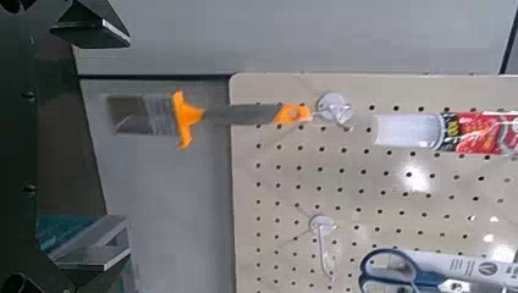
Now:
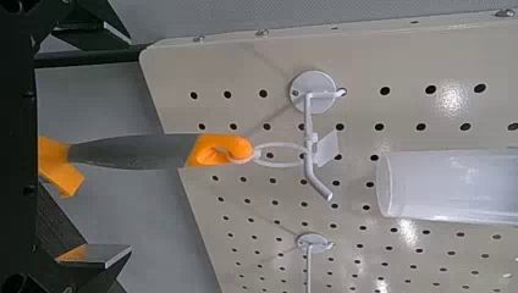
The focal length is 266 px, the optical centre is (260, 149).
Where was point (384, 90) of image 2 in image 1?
[371, 107]
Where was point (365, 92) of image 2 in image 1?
[361, 107]
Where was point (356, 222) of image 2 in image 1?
[354, 204]
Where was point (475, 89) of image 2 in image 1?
[419, 109]
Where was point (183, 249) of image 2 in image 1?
[205, 247]
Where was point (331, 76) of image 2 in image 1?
[343, 96]
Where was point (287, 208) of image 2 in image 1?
[306, 192]
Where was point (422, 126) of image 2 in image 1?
hidden
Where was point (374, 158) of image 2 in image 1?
[366, 152]
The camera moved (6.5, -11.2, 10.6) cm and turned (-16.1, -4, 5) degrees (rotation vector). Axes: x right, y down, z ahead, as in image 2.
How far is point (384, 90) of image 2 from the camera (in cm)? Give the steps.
Match in image 1: (371, 107)
Lens distortion: small
With the camera's turn undone = (371, 107) rotated by (16.1, 4, -5) degrees = (398, 9)
Shift in y = 9 - 90 = -81 px
Pixels from centre = 9 - 149 = -140 px
Depth = (focal length * move down - pixels from centre * move ahead) / shift = (266 * (-11.2) - (-140) * 10.6) / (-81) = (-2979.2 - (-1484)) / (-81) = -1495.2 / (-81) = 18.5 cm
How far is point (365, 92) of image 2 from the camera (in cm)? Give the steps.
Match in image 1: (361, 107)
Lens distortion: small
With the camera's turn undone = (361, 107) rotated by (16.1, 4, -5) degrees = (386, 11)
Shift in y = 11 - 92 = -81 px
Pixels from centre = 11 - 149 = -138 px
Depth = (focal length * move down - pixels from centre * move ahead) / shift = (266 * (-11.2) - (-138) * 10.6) / (-81) = (-2979.2 - (-1462.8)) / (-81) = -1516.4 / (-81) = 18.7 cm
